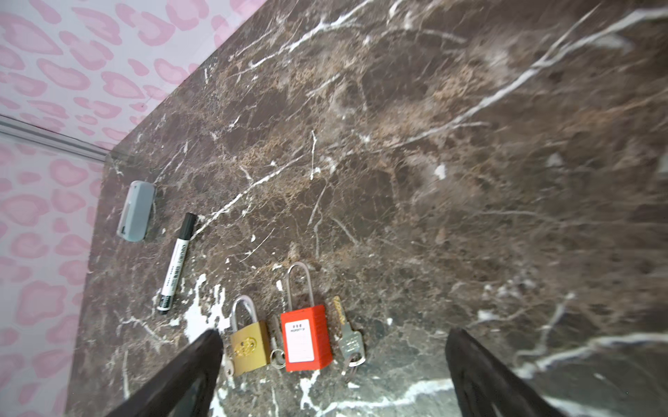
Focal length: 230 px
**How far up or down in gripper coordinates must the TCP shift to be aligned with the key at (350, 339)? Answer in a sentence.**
Shift 0.096 metres down.

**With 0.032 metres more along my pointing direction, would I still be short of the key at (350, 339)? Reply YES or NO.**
YES

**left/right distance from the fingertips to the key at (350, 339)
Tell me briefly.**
Estimate: 0.017 metres to the right.

